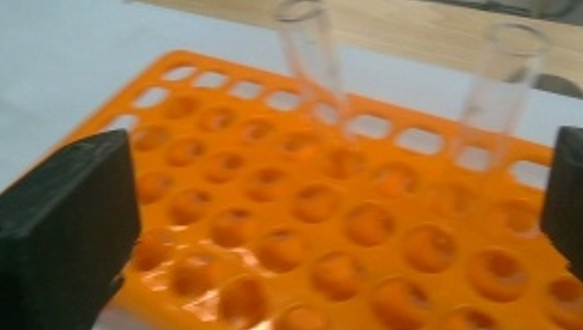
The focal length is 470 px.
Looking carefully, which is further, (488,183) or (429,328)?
(488,183)

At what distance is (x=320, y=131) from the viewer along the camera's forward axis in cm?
20.3

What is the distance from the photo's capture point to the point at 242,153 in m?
0.203

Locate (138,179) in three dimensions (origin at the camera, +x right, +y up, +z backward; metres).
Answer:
(-0.065, -0.006, -0.205)

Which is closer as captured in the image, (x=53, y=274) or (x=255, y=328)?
(x=53, y=274)

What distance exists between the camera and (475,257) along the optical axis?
153mm

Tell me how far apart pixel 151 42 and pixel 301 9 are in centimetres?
26.0

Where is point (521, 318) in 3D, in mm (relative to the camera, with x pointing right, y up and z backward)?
(68, -45, -137)

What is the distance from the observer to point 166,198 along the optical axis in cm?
19.4

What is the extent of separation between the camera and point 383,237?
16.4 cm

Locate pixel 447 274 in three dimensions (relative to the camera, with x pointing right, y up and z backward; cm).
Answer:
(5.0, -3.5, -15.0)

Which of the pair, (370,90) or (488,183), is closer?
(488,183)

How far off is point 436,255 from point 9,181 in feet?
0.854

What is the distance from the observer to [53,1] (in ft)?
1.500

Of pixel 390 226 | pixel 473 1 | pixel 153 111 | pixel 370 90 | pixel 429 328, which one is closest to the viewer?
pixel 429 328

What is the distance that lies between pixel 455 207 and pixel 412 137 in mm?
39

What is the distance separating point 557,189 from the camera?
8.7 centimetres

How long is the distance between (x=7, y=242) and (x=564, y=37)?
14.00 inches

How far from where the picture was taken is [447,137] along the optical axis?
0.616ft

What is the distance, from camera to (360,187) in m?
0.180

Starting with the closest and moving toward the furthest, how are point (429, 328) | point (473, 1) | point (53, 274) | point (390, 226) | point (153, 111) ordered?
point (53, 274) < point (429, 328) < point (390, 226) < point (153, 111) < point (473, 1)

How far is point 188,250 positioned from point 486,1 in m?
1.612

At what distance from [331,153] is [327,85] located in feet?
0.132
